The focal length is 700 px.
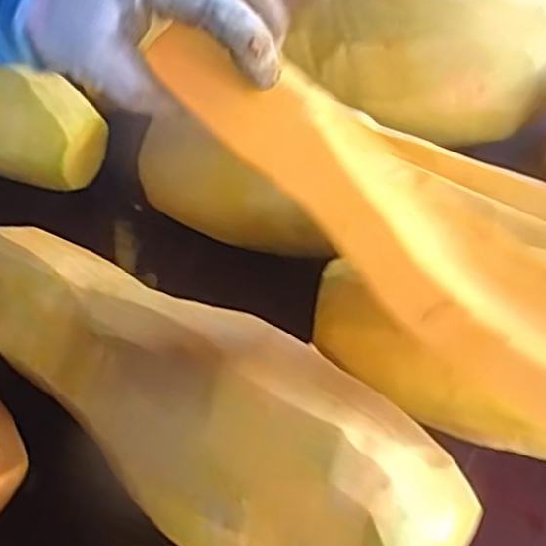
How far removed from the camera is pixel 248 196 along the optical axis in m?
0.496

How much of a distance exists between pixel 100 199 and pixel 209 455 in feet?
1.038

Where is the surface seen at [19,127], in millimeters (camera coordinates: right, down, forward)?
(-193, -110, 527)

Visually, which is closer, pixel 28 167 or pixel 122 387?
pixel 122 387

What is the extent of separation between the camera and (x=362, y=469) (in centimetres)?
32.0

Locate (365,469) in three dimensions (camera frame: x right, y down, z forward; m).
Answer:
(0.042, 0.090, 0.320)

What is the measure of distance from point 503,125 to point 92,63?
0.335 metres

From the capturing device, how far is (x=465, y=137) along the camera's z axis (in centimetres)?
55.1

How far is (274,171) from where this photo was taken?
34.7cm

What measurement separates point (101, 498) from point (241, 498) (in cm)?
16.7

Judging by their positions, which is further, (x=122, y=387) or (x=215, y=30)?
(x=122, y=387)

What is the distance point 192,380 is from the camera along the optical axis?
36.2 centimetres

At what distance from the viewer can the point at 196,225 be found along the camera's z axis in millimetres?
536

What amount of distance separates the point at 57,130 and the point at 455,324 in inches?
13.24

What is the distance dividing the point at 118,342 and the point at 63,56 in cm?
15.7

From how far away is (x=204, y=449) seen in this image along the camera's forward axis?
34.3cm

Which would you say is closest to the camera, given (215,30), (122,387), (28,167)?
(215,30)

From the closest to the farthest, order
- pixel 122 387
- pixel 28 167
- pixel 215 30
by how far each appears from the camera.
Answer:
pixel 215 30 < pixel 122 387 < pixel 28 167

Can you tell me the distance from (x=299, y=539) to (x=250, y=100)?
21.2 cm

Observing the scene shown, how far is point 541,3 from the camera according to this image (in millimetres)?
536

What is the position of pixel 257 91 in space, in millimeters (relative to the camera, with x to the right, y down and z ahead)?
(-8, -91, 352)

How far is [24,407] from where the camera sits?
0.478 metres
